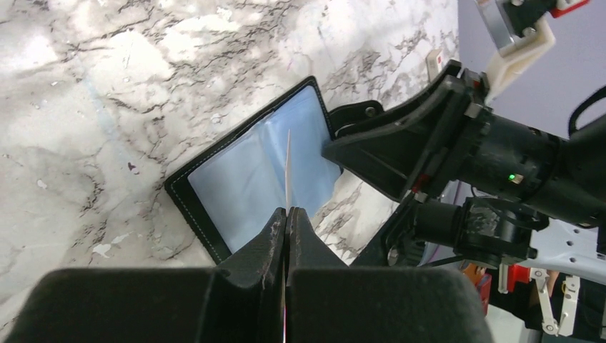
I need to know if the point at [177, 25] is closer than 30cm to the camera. Yes
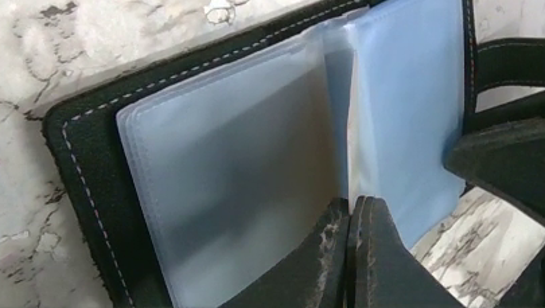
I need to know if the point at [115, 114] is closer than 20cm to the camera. Yes
